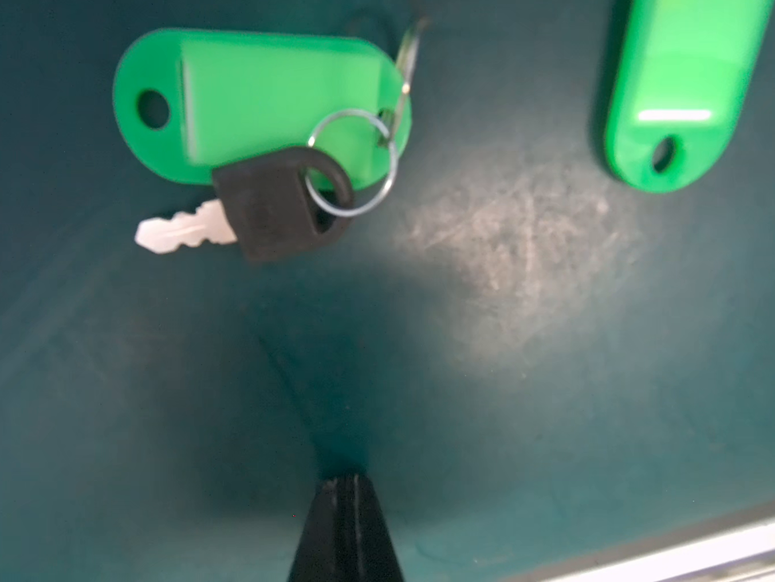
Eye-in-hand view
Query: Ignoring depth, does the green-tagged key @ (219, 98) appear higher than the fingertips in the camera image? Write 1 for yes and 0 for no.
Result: 1
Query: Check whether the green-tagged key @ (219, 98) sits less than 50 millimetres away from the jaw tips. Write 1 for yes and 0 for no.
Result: 0
